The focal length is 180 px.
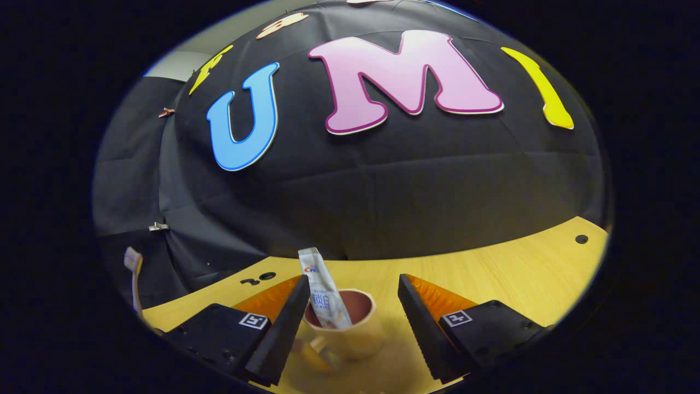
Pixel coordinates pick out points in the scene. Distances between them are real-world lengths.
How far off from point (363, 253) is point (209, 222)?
0.61m

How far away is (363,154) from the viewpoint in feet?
1.06

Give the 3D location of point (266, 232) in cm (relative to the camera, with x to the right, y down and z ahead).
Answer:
(-26.2, 10.6, 49.4)

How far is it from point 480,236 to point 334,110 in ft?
1.44

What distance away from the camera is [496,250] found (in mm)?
296

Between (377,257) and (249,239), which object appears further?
(249,239)

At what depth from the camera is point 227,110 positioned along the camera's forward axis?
350 mm

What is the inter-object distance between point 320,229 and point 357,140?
257mm

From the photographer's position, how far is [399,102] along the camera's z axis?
0.26 metres

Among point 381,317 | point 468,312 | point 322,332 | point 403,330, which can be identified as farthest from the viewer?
point 381,317

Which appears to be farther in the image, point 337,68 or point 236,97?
point 236,97

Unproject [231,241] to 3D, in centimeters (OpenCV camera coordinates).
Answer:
(-44.2, 16.7, 53.1)

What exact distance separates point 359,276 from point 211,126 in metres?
0.64

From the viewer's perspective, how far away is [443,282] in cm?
27.5

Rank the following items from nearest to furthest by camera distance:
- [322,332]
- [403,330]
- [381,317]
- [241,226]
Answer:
[322,332]
[403,330]
[381,317]
[241,226]

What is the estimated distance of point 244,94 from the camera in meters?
0.33

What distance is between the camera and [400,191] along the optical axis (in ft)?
1.10

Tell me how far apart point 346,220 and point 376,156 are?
176 mm

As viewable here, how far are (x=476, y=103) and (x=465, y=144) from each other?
104mm

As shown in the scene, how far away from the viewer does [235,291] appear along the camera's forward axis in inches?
13.22

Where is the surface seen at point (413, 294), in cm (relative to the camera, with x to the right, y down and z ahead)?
(4.5, 7.6, 10.5)

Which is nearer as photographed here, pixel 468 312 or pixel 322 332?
pixel 468 312

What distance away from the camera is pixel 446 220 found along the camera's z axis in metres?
0.33
